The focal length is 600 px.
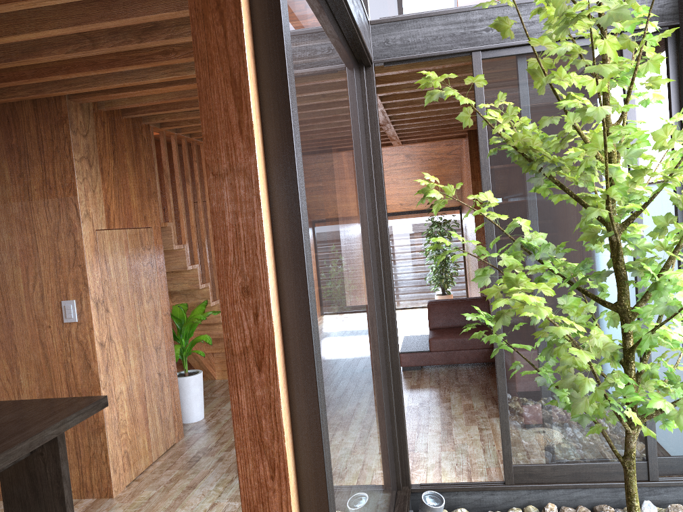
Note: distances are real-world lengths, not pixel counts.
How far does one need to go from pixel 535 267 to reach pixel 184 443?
3.13 m

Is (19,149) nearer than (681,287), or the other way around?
(681,287)

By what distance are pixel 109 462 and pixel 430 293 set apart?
6.62 meters

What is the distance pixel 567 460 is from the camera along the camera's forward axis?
3.12 m

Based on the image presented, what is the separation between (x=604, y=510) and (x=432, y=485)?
874 mm

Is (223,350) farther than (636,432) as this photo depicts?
Yes

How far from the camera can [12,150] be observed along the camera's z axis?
3.45 m

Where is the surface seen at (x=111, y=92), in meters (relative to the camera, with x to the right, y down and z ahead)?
(-1.28, -0.91, 3.35)

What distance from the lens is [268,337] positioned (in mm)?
1122

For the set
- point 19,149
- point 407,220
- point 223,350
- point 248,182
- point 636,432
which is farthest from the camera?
point 407,220

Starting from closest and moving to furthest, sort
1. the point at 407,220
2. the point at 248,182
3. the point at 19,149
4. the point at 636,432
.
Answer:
the point at 248,182 → the point at 636,432 → the point at 19,149 → the point at 407,220

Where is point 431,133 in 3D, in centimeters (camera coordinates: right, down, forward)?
(92, -125, 613)

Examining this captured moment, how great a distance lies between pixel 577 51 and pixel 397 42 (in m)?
1.19

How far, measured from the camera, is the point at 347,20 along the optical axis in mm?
2370

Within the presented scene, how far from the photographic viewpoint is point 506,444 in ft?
10.3

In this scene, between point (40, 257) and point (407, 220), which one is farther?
point (407, 220)

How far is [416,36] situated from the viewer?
3072 millimetres

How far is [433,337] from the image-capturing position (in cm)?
569

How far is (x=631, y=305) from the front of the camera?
302 cm

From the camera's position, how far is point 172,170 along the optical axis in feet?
21.7

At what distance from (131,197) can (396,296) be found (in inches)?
241

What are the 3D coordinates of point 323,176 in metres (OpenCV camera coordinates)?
(-0.05, -0.24, 1.82)

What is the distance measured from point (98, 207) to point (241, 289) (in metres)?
2.80
